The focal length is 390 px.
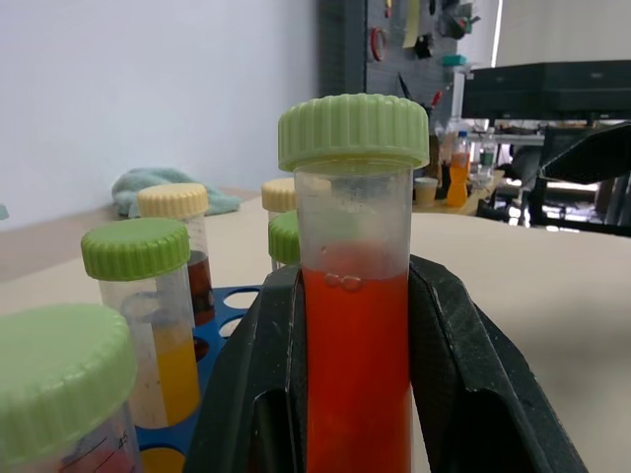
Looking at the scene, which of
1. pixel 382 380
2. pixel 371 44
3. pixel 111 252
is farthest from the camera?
pixel 371 44

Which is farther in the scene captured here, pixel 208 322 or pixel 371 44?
pixel 371 44

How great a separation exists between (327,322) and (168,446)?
0.101 metres

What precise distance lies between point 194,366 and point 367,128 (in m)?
0.128

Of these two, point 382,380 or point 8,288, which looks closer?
point 382,380

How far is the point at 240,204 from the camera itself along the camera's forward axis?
65.9cm

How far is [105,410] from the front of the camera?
70 mm

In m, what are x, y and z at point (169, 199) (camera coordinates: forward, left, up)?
(0.189, 0.072, 0.019)

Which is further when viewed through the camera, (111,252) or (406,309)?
(111,252)

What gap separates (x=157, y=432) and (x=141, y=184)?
49.9 centimetres

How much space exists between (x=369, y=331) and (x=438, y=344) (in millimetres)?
16

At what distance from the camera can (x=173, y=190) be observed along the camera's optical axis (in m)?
0.198

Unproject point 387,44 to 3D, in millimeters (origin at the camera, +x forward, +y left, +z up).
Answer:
(1094, -204, 552)

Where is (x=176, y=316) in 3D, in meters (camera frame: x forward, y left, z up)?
(0.143, 0.052, -0.029)

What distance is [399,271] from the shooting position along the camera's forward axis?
0.080 m

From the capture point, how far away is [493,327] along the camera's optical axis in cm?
6.6

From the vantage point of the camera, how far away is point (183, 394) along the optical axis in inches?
5.98

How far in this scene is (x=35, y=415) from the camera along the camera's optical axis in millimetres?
61

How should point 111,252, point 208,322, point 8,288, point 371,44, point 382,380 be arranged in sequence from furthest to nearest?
1. point 371,44
2. point 8,288
3. point 208,322
4. point 111,252
5. point 382,380

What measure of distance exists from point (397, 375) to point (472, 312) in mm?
23

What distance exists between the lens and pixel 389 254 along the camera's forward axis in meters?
0.079

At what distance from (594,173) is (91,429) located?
24.0 cm

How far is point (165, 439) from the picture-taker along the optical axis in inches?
5.58
